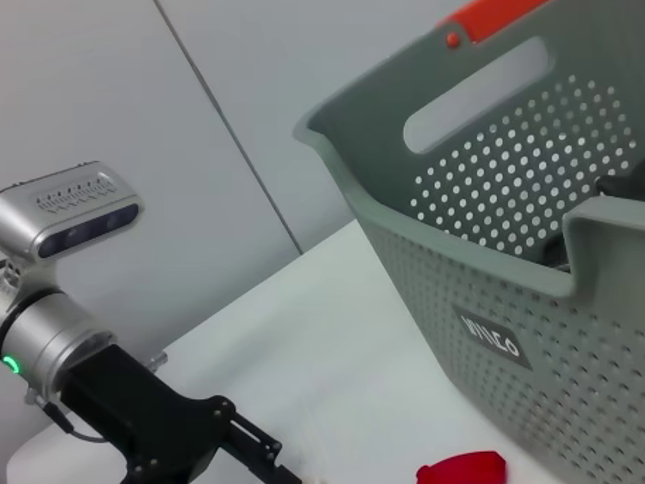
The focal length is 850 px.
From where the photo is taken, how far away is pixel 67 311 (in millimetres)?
537

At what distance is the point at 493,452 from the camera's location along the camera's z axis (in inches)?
18.23

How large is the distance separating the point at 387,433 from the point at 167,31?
457 millimetres

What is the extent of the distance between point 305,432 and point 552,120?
271 millimetres

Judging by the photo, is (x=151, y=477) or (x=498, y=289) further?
(x=151, y=477)

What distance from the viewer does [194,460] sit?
489 mm

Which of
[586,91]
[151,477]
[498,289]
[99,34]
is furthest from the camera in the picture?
[99,34]

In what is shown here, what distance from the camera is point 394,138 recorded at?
0.544 meters

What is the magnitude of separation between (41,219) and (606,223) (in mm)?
359

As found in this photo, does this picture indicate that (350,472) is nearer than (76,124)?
Yes

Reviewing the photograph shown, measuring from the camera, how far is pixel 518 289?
0.325m

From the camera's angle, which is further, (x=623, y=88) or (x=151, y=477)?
(x=623, y=88)

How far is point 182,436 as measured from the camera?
1.631 ft

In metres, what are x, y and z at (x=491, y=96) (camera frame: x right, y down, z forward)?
(0.188, -0.161, 0.961)

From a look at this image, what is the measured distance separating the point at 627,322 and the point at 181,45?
2.070 feet

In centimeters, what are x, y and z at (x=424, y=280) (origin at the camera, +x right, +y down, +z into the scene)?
(5.1, 1.9, 43.1)

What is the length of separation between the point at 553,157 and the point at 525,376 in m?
0.249

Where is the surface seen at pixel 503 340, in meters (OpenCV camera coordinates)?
(0.079, 0.043, 0.374)

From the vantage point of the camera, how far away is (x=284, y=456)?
1.906ft

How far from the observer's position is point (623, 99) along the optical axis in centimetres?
58.5

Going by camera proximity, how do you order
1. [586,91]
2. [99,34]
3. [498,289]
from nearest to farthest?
[498,289], [586,91], [99,34]

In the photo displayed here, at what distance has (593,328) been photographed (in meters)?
0.295

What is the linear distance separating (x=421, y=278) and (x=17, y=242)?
237 mm
